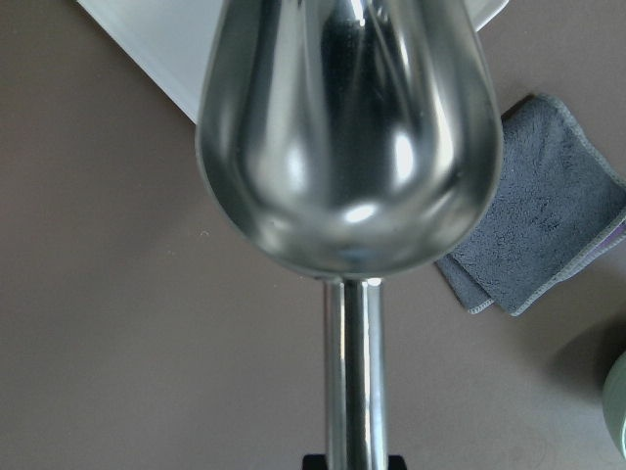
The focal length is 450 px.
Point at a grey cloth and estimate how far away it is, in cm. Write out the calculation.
Pixel: (555, 215)
Edge pixels: (444, 274), (597, 151)
Apparent size = √((597 - 444)² + (274 - 151)²) = 196 px
Real size ≈ 13.7 cm
Depth = focal length × real size / apparent size = 450 × 13.7 / 196 = 31.5 cm
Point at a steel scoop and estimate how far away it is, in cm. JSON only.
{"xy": [348, 136], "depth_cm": 13.6}
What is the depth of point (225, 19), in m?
0.154
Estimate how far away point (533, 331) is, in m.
0.365
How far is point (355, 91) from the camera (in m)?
0.138
